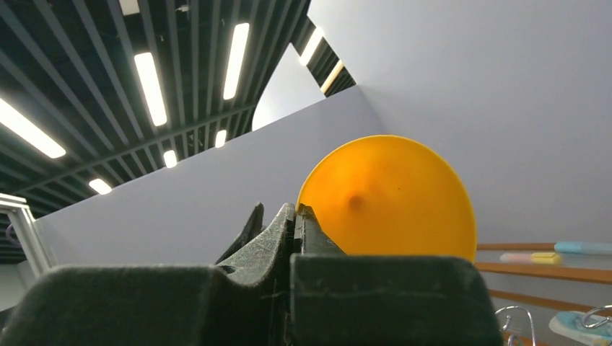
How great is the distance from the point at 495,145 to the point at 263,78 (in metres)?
3.102

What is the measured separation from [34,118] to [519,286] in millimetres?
3180

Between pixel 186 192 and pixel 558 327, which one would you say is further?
pixel 186 192

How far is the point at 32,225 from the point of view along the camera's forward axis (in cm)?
74.9

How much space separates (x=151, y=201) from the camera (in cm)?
85.2

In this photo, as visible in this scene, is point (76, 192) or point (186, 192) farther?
point (76, 192)

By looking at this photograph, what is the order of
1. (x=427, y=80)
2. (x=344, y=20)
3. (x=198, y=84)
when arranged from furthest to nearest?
(x=198, y=84)
(x=344, y=20)
(x=427, y=80)

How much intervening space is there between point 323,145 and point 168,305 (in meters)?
0.986

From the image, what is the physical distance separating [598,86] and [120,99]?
10.089 feet

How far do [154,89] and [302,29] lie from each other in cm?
147.0

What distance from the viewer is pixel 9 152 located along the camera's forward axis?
2.551 meters

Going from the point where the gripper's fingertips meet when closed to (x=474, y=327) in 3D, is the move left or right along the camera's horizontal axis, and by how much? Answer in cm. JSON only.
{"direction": "right", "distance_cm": 2.1}

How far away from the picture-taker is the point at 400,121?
991mm

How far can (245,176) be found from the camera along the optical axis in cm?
93.0

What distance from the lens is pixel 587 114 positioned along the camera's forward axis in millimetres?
538

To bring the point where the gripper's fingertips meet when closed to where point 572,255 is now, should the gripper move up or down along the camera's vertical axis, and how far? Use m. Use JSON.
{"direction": "down", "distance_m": 0.123}

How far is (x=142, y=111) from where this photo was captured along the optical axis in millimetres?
2977

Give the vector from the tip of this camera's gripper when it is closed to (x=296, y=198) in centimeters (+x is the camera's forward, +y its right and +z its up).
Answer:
(79.9, -4.1, -6.3)

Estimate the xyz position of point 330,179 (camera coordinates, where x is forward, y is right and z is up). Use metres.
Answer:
(0.175, 0.011, -0.004)

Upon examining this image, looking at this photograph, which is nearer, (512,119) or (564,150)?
(564,150)

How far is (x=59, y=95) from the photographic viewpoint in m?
2.321

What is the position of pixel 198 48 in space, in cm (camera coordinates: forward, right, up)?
(252.9, -91.6, 99.9)

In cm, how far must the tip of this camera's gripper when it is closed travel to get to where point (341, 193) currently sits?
4.1

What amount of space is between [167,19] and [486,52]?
214.7 centimetres

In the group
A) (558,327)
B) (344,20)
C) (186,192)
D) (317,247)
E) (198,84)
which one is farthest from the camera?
(198,84)

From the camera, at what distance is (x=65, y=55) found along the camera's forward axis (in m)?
2.046

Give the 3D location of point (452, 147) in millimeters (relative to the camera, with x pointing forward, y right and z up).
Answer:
(847, 381, 66)
